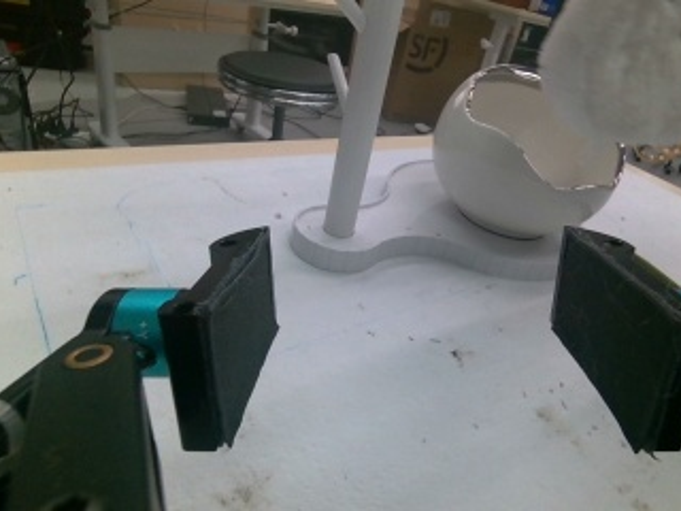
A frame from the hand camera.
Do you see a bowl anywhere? Yes
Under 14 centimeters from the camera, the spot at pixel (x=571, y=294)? Yes
